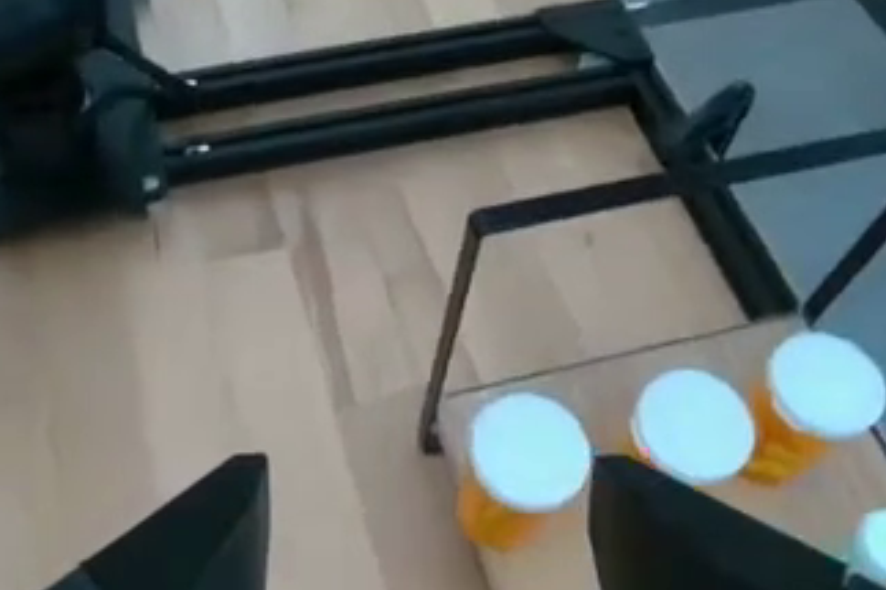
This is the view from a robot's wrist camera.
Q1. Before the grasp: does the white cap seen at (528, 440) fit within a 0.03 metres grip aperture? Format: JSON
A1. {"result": false}

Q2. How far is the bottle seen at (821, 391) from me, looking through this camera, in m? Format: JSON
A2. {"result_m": 0.350}

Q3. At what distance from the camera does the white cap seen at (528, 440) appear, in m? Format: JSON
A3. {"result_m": 0.338}

